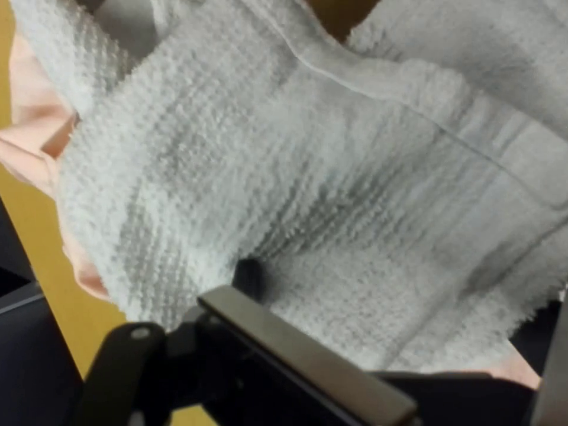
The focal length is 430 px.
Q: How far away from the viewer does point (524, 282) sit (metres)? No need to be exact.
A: I'd estimate 0.13 metres.
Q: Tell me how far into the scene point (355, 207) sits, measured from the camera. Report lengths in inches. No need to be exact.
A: Roughly 6 inches.
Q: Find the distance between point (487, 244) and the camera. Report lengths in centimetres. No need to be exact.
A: About 13 centimetres.
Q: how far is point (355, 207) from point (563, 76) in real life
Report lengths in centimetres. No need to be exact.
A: That's roughly 7 centimetres.
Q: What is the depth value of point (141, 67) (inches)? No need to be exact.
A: Depth: 6 inches.
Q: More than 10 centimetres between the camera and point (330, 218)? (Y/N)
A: Y.
